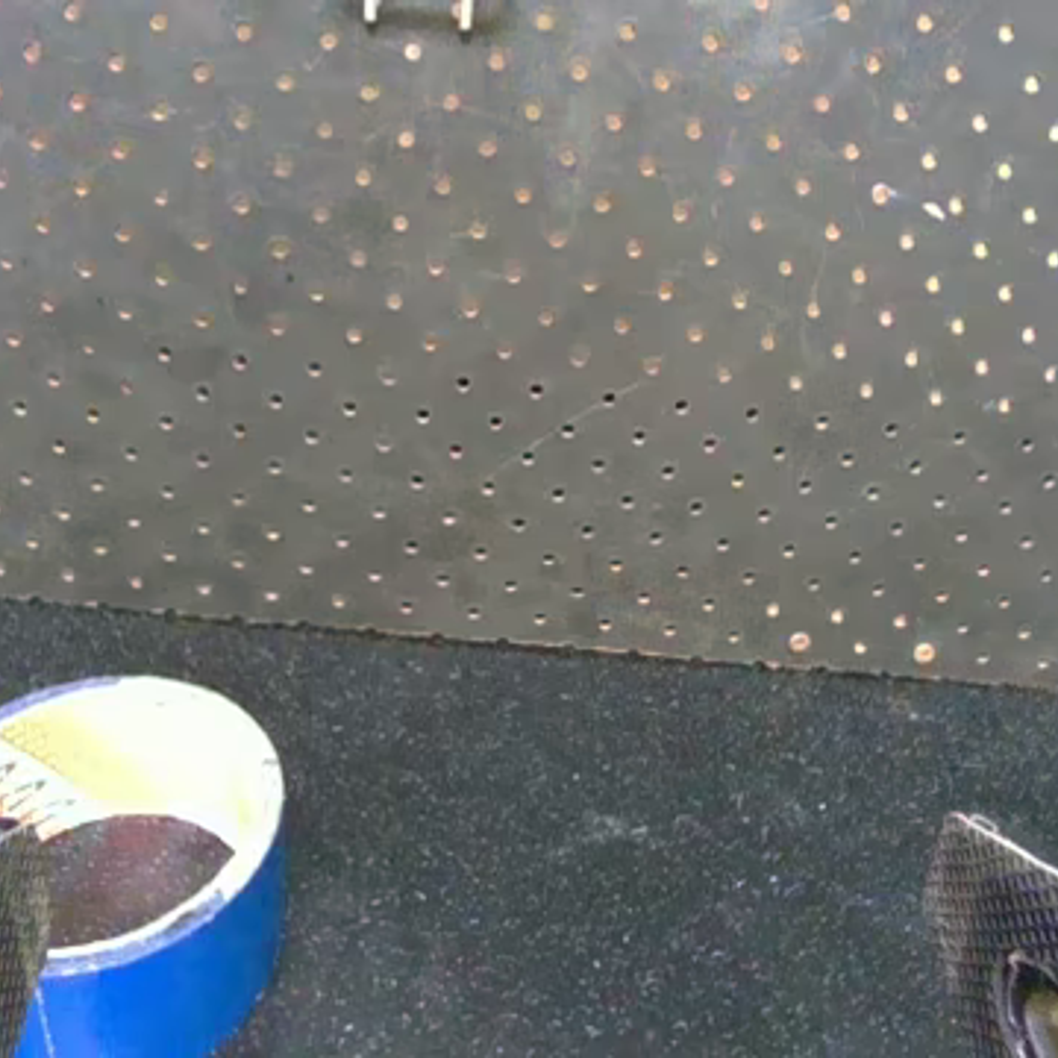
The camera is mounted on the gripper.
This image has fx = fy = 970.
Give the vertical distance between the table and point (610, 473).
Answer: 8 cm
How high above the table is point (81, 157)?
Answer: 17 cm
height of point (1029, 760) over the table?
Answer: 0 cm
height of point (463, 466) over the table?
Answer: 7 cm
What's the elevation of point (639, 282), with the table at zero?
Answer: 15 cm
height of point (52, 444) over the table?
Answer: 7 cm
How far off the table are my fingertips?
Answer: 16 cm
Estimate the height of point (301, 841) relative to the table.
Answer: 0 cm
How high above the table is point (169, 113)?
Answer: 18 cm
